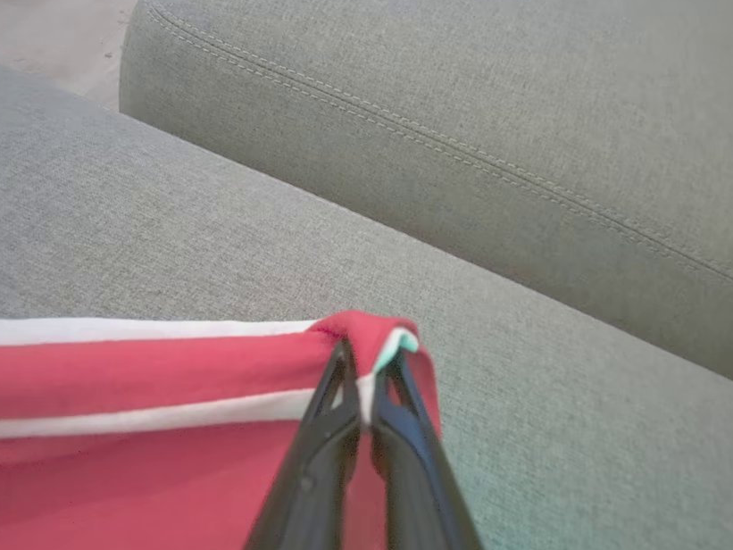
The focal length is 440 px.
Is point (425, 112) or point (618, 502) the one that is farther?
point (425, 112)

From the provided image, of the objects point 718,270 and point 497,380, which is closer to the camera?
point 497,380

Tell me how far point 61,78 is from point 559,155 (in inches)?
31.48

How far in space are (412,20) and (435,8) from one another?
25 mm

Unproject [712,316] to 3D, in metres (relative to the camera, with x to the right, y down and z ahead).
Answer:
(0.229, 0.028, 0.289)

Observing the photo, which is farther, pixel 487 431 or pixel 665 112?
pixel 665 112

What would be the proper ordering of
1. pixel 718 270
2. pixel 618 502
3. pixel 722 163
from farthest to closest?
1. pixel 722 163
2. pixel 718 270
3. pixel 618 502

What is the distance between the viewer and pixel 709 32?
435mm

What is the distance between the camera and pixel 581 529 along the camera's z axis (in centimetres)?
13.5

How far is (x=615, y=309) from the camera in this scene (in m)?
0.29

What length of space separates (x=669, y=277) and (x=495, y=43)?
199mm

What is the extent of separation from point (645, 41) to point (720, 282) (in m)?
0.22

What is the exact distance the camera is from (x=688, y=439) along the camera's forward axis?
170 millimetres

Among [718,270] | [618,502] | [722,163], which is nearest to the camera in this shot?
[618,502]

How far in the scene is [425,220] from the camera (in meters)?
0.30

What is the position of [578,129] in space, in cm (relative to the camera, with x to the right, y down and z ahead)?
(14.1, -9.6, 30.3)

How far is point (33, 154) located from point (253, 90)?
156 millimetres

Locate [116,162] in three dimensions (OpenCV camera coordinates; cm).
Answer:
(-10.2, -4.6, 18.2)

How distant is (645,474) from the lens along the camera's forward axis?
15.4 cm

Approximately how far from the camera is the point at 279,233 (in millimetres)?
179

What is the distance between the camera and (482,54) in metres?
0.32

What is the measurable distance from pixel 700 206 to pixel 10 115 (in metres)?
0.39

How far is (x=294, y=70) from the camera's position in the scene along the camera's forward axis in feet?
0.98
